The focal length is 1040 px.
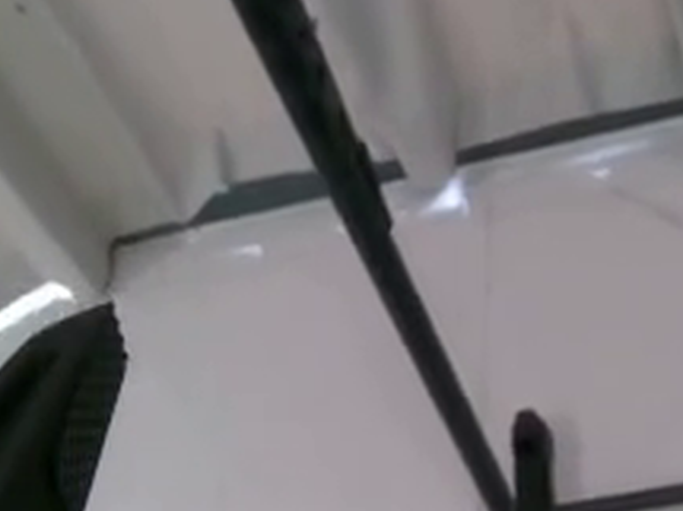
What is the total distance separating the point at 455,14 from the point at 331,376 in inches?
19.39

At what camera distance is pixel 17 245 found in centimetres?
152.0

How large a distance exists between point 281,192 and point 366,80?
0.248 meters

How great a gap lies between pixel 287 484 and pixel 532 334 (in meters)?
0.326

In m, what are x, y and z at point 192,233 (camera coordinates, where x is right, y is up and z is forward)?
(-0.219, 0.028, 1.567)

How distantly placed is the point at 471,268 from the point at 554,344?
18.8 centimetres

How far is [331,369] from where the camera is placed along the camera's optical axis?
1253 mm

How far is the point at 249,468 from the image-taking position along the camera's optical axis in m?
1.179

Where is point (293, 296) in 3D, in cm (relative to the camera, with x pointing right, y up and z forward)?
(-6.1, -5.9, 138.6)

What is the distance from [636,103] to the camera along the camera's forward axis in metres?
1.359

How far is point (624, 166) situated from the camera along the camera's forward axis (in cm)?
132.7

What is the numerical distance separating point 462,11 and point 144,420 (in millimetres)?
660

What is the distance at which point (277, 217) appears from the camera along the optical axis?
1.521 metres

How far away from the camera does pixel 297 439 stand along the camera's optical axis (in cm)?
118.2

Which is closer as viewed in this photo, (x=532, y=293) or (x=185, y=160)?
(x=532, y=293)

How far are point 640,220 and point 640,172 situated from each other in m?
0.092

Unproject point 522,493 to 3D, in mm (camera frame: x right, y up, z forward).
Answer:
(177, -233, 972)

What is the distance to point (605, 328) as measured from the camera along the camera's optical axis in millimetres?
1133

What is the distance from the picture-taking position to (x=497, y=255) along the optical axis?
4.250 ft
